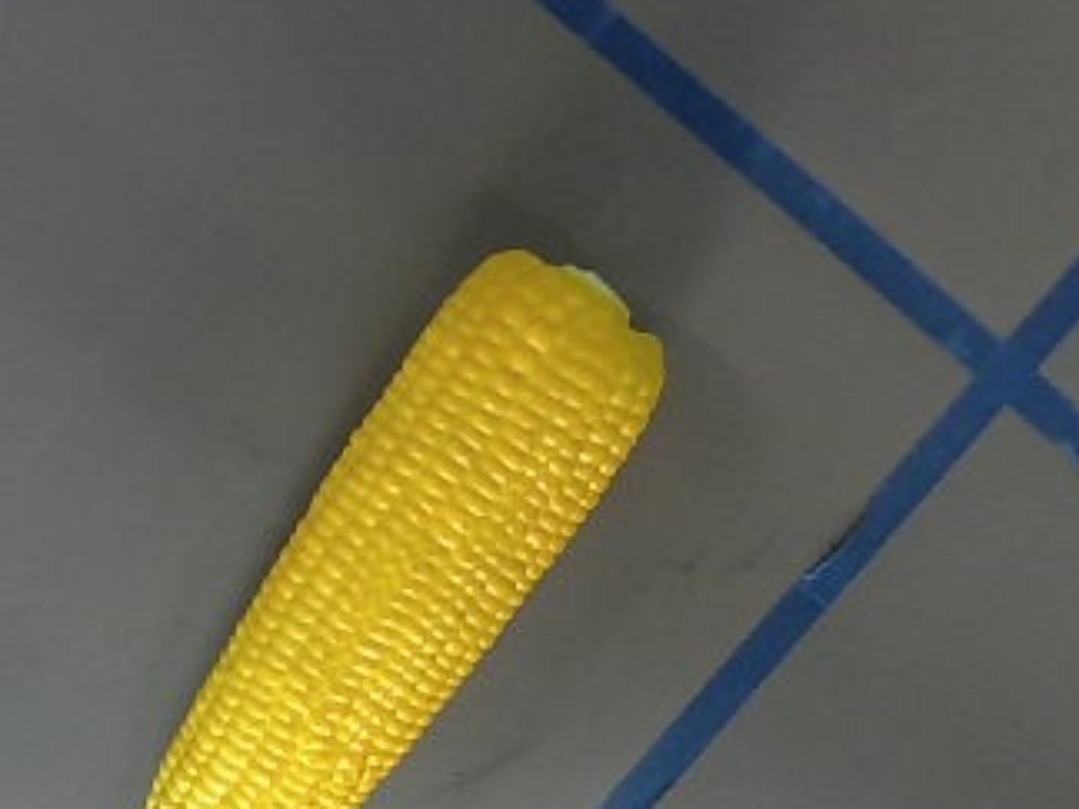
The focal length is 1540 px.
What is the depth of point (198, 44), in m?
0.348
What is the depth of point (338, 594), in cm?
31.9
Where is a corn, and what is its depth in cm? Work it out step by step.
Pixel: (521, 397)
Opposite edges: (276, 567), (455, 689)
Size in the image = sqrt((455 - 276)**2 + (689 - 567)**2) = 217 px
Real size ~ 4.6 cm
Distance from the camera = focal length * real size / size in the image = 1540 * 4.6 / 217 = 32.6 cm
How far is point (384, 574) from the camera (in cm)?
31.7
